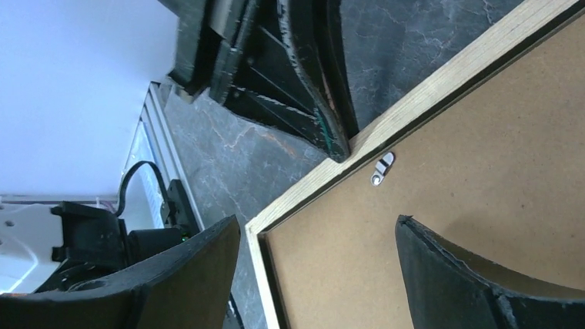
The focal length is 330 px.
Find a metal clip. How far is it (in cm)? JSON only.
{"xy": [386, 161], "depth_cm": 19.5}
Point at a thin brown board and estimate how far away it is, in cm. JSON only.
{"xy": [519, 175], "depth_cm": 14.7}
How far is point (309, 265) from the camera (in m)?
0.242
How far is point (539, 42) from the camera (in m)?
0.142
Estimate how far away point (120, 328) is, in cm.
6.1
